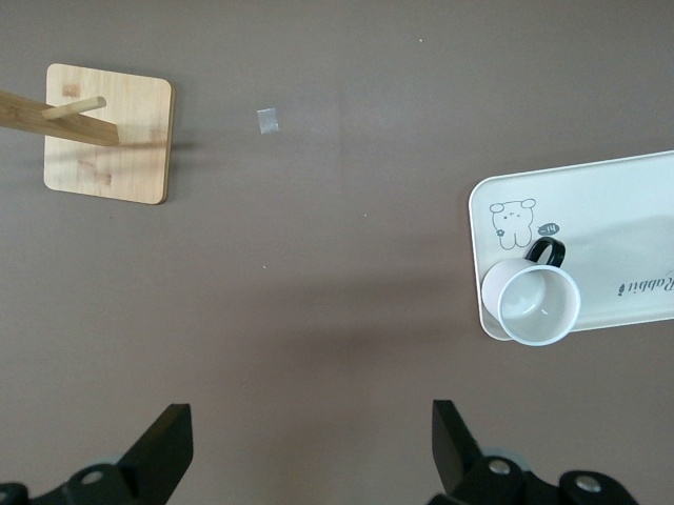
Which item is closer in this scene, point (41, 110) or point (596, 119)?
point (41, 110)

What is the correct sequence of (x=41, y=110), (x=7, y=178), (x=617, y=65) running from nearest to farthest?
(x=41, y=110) → (x=617, y=65) → (x=7, y=178)

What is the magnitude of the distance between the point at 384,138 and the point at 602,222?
0.305 m

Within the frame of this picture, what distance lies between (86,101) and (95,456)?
51.3 cm

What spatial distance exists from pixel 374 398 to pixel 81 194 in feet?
1.608

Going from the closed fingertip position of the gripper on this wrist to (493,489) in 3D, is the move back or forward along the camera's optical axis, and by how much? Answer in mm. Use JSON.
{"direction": "back", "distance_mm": 69}

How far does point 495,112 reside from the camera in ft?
1.688

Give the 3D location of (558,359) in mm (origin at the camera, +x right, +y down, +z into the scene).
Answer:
(301, 141, 559)

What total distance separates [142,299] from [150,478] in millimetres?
499

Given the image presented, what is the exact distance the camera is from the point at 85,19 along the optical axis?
0.515m

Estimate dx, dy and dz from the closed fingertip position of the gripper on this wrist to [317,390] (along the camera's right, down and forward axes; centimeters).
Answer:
(-2.2, 12.7, 41.2)

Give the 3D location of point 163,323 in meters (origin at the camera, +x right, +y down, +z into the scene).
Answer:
(-0.247, 0.093, 0.569)

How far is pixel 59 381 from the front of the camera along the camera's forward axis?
0.587 m

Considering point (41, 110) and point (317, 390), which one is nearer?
point (41, 110)

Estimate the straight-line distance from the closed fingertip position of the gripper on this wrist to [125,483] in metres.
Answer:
0.075

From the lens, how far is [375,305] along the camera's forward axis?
55.6cm

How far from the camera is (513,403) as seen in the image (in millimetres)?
570

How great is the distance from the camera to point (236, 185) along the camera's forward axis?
0.539 metres

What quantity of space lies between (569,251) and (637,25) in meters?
0.285

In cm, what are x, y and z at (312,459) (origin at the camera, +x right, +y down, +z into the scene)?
(-4.1, 29.5, 59.2)

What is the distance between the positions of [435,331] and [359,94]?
0.330 metres

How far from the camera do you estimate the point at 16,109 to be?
36.2cm

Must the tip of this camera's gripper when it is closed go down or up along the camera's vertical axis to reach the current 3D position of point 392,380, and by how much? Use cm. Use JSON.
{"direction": "down", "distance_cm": 11.0}

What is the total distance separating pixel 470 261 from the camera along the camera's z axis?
0.543 meters

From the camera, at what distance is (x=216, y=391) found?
0.581 metres

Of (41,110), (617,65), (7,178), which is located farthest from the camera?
(7,178)

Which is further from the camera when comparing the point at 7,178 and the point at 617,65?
the point at 7,178
